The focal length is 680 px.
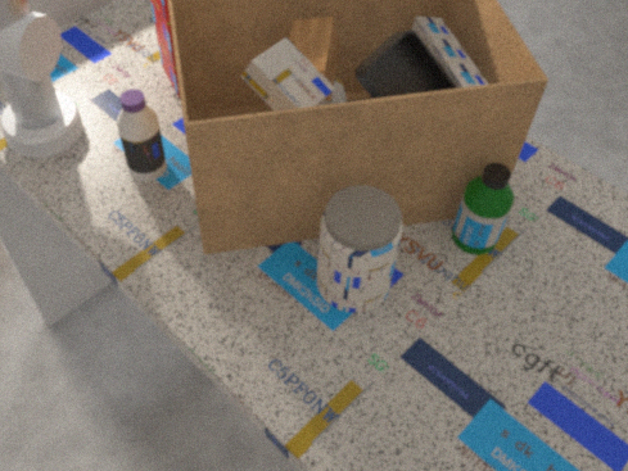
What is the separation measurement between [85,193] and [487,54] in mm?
543

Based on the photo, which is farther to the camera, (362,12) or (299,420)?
(362,12)

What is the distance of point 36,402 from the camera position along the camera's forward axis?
146.8cm

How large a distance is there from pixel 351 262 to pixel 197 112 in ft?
1.321

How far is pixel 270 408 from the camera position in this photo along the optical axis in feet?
2.376

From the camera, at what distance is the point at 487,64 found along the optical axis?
847mm

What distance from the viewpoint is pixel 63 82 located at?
1.022 meters

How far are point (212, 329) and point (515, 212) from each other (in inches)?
16.42

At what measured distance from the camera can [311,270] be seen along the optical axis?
0.832 meters

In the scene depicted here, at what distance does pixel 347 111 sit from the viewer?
2.280 feet

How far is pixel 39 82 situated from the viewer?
0.861 metres

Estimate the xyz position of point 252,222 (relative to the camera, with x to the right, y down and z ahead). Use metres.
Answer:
(-0.073, -0.015, 0.808)

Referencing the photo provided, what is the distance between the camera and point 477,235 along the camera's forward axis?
824mm

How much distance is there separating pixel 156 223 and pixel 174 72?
0.807ft

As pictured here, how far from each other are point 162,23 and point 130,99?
0.171 m

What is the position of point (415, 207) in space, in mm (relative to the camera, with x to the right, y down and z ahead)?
(125, -35, 851)

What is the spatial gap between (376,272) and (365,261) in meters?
0.030

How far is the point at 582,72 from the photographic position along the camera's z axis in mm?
2197

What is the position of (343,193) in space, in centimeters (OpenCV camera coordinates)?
(3.1, -4.5, 72.9)
